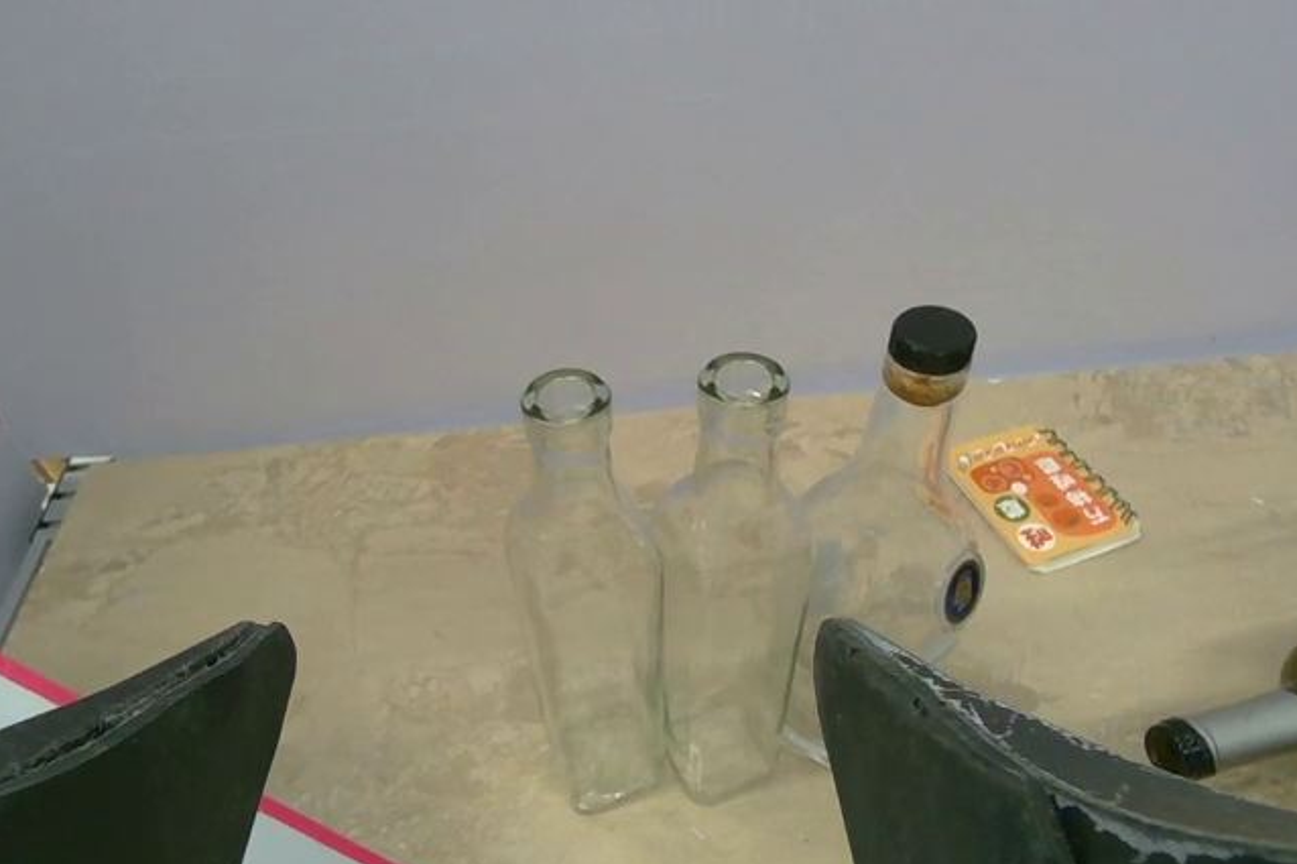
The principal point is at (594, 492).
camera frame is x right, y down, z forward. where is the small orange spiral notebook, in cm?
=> (29.9, 1.7, 55.2)
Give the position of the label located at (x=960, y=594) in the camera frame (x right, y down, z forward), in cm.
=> (15.3, 4.3, 36.3)
